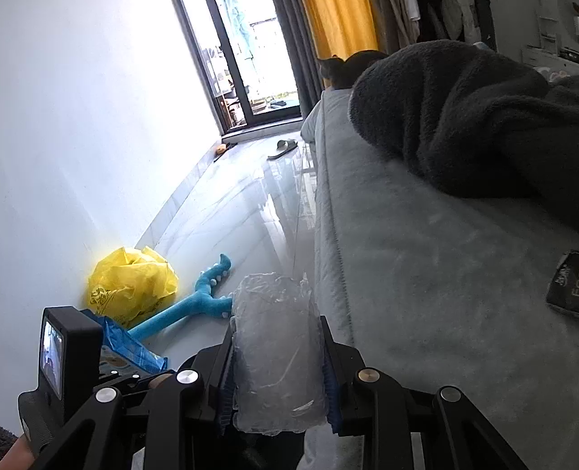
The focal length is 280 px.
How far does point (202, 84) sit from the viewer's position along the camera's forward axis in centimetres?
193.8

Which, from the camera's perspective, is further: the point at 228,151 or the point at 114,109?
the point at 228,151

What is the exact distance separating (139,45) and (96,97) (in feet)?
1.863

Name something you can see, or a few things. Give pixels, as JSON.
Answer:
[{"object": "grey blanket", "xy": [503, 128]}, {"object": "crumpled clear plastic wrap", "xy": [275, 354]}]

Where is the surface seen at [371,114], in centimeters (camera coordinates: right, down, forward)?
(11.8, -17.2, 35.7)

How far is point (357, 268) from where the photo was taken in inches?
10.00

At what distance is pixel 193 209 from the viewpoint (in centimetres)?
142.9

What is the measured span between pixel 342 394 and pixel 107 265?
40.21 inches

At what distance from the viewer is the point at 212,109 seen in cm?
208.6

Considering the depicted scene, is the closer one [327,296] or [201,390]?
[201,390]

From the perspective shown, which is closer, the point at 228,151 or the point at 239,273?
the point at 239,273

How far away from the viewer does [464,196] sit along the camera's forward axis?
11.65 inches

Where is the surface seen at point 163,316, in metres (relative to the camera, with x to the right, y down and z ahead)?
(-0.396, 0.253, 0.781)

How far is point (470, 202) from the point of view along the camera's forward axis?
0.286 m

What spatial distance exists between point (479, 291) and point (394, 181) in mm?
209

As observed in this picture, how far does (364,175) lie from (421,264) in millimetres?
195

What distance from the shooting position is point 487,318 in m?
0.162

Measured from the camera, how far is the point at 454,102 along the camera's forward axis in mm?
248
